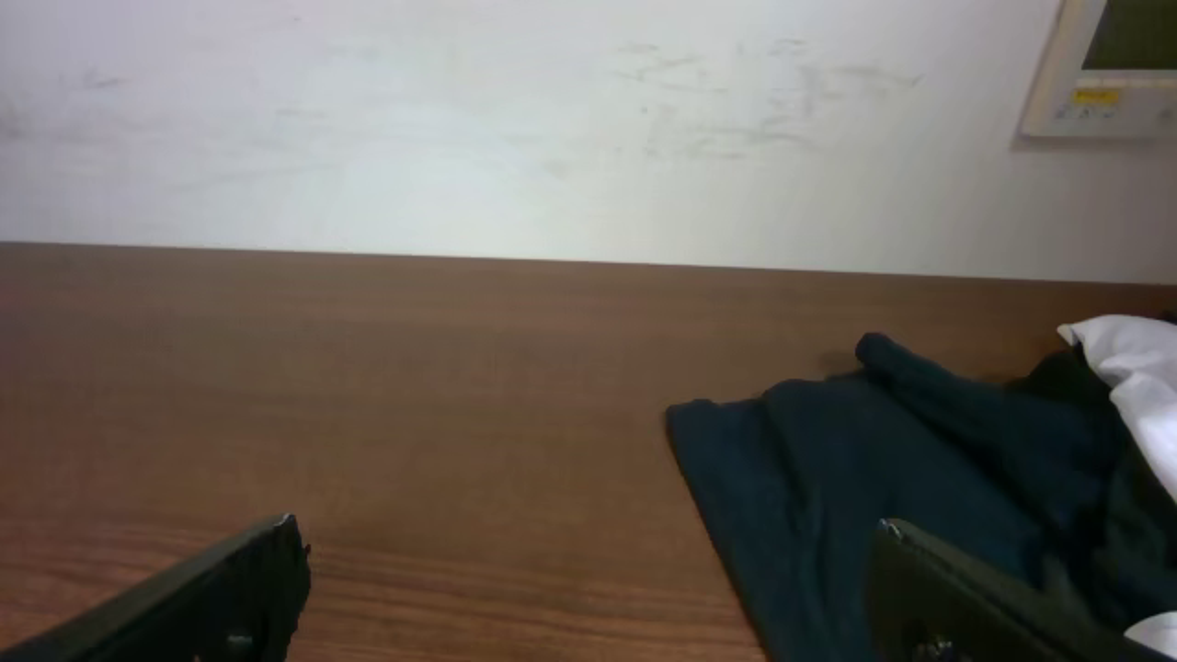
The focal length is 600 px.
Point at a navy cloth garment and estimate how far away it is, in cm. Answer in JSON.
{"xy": [982, 460], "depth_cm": 34.4}
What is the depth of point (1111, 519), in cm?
28.9
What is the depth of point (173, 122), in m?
0.596
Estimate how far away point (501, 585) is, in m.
0.289
